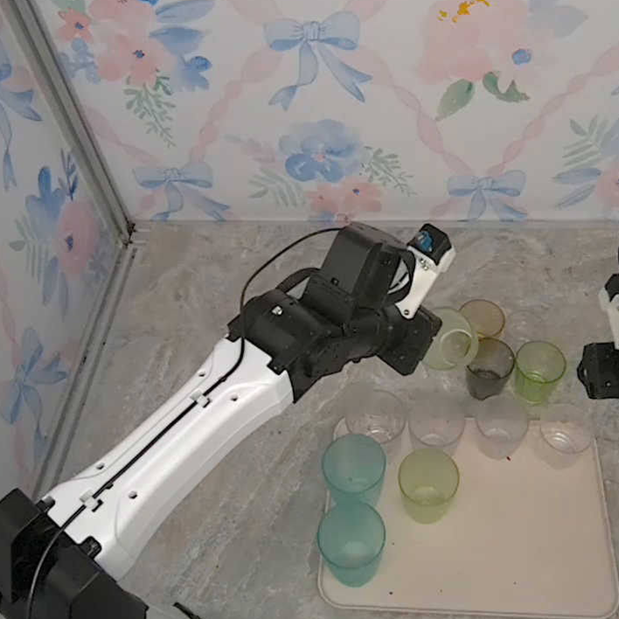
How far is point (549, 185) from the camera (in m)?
1.228
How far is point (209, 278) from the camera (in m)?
1.170
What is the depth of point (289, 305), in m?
0.543
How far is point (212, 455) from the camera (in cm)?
48.2
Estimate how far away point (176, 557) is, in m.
0.853
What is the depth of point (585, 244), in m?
1.229
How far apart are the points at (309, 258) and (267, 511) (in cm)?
47.4
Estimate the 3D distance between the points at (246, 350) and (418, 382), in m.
0.556
